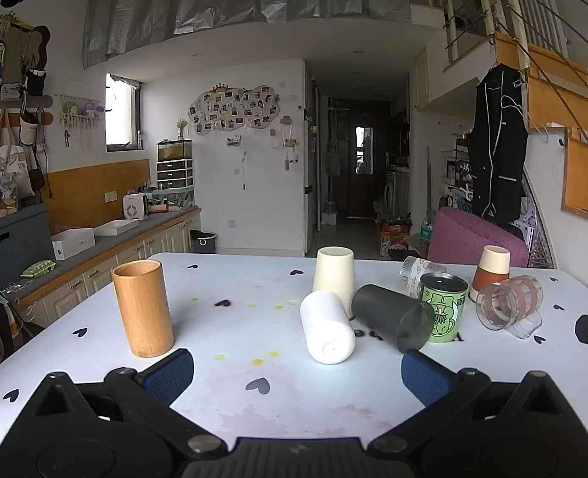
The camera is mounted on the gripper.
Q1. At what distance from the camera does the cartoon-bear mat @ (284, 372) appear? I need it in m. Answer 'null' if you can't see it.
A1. null

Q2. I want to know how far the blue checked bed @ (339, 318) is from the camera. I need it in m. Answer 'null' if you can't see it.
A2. null

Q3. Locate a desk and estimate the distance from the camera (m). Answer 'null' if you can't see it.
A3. (256, 392), 0.316 m

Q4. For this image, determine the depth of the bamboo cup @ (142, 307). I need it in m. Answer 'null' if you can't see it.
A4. 0.353 m

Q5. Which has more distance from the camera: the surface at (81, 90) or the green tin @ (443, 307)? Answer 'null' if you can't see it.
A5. the surface at (81, 90)

